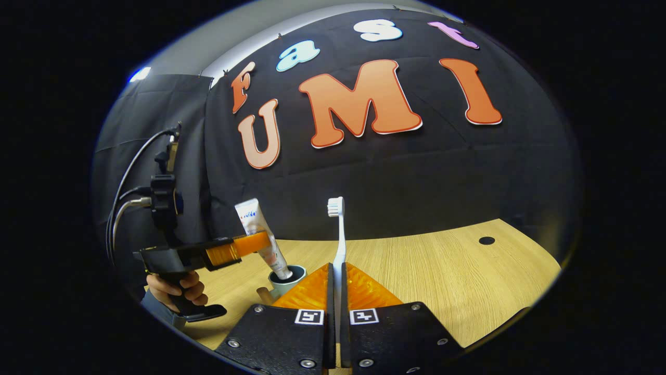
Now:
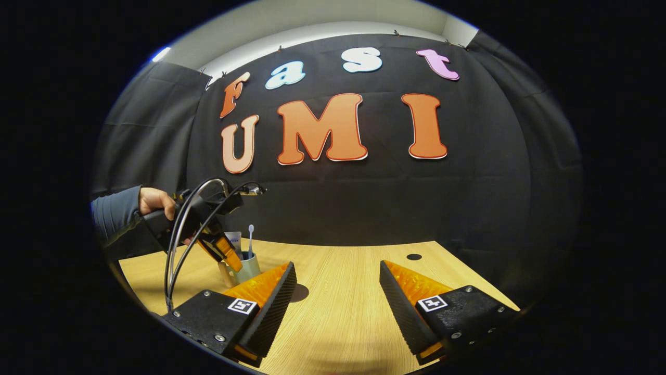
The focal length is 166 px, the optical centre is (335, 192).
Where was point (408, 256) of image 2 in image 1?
[480, 240]
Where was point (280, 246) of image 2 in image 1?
[327, 244]
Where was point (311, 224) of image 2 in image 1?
[364, 215]
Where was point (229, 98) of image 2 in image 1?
[238, 91]
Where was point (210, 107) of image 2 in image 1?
[220, 105]
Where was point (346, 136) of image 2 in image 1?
[391, 103]
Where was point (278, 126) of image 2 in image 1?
[303, 106]
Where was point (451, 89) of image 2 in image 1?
[479, 56]
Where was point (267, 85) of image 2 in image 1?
[279, 68]
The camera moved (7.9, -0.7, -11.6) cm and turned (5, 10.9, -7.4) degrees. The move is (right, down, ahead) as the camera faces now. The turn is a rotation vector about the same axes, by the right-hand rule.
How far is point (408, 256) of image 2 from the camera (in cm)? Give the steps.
Same point in image 1: (480, 240)
Lens distortion: too large to triangulate
Depth by eye ≈ 50.2 cm
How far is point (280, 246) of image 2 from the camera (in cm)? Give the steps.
Same point in image 1: (327, 244)
Lens distortion: too large to triangulate
Depth by eye ≈ 68.0 cm
